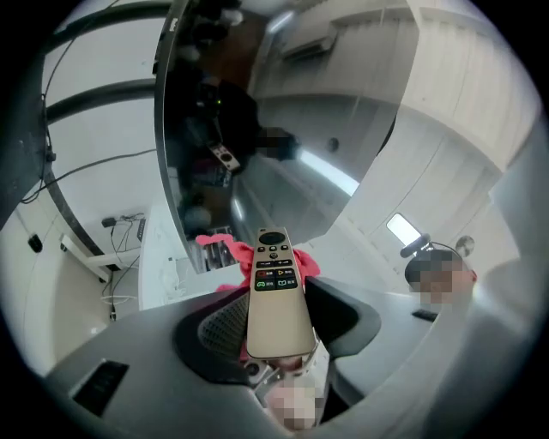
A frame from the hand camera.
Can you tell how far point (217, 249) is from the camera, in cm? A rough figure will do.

approximately 37 centimetres

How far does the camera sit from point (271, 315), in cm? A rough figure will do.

approximately 8 centimetres

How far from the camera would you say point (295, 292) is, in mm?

approximately 87 millimetres

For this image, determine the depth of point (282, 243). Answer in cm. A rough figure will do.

approximately 12 centimetres

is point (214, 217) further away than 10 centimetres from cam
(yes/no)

yes

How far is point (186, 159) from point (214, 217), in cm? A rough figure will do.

approximately 15 centimetres

